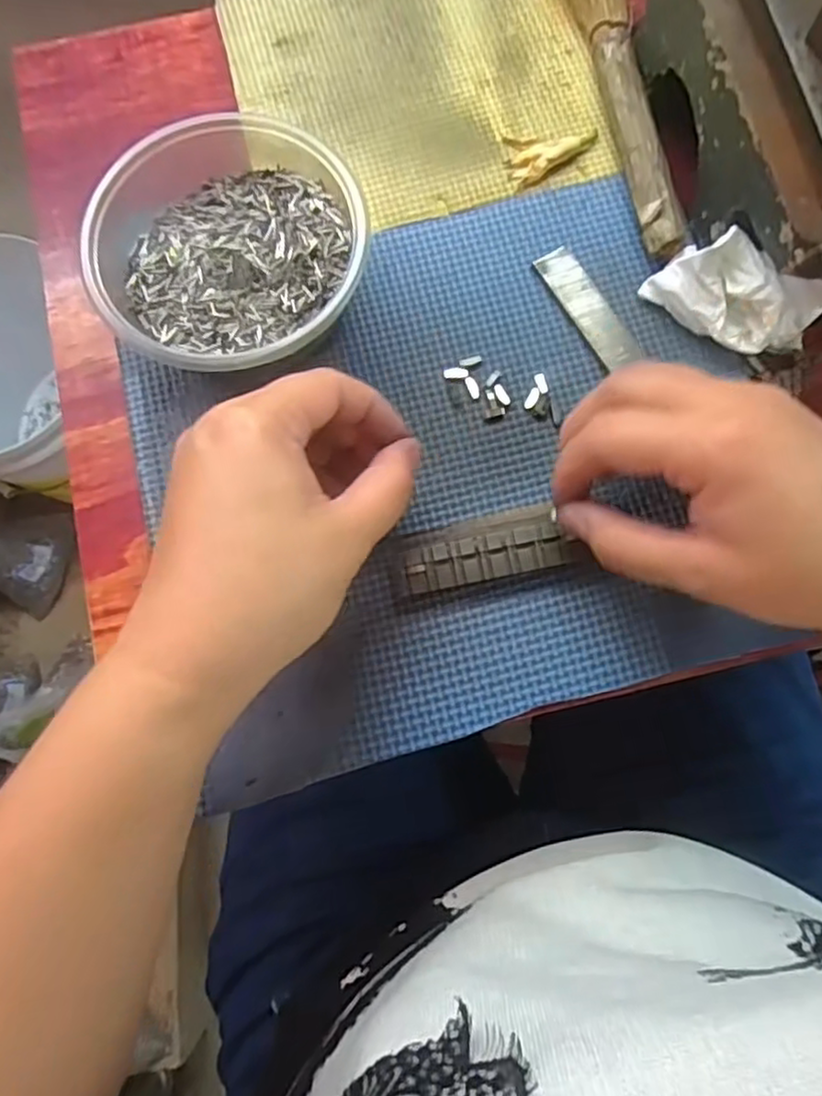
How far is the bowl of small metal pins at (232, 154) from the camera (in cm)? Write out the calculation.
Edges: (79, 242), (369, 242)
Physical size ≈ 12.7 cm
Size in the image = 369 - 79 = 290 px
Focal length ≈ 680 px
Depth = focal length × physical size / size in the image = 680 × 12.7 / 290 = 29.8 cm
